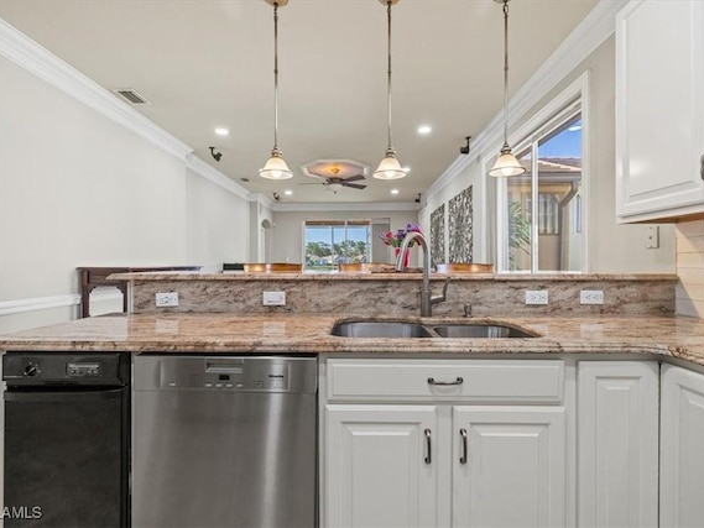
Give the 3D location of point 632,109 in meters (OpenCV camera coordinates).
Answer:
(1.19, -0.66, 1.71)

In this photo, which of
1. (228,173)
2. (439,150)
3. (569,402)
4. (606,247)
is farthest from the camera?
(228,173)

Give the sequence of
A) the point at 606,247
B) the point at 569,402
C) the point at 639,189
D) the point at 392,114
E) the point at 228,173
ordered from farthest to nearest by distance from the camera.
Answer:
the point at 228,173, the point at 392,114, the point at 606,247, the point at 639,189, the point at 569,402

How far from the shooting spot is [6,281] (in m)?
2.78

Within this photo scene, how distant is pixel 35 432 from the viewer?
132cm

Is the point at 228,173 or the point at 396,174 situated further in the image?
the point at 228,173

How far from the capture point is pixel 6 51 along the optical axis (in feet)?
9.06

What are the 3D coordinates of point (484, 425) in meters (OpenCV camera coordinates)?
(0.43, 0.53, 1.32)

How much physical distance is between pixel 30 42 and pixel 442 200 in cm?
599

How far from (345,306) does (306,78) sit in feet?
7.43

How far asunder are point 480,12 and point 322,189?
6025mm

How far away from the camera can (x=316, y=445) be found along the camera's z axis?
135cm

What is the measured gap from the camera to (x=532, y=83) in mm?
3385

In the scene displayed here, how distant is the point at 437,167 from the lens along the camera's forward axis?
6.45m

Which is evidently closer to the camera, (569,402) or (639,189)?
(569,402)

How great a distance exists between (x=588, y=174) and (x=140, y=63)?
340cm

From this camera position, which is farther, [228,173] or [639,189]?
[228,173]

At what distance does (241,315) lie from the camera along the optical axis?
1955 millimetres

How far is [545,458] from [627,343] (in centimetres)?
46

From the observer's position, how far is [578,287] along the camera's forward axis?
1.99m

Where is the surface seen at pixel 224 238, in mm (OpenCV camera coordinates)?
(-2318, -473, 7312)

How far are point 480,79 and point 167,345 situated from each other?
324 cm

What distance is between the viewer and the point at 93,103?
11.9ft
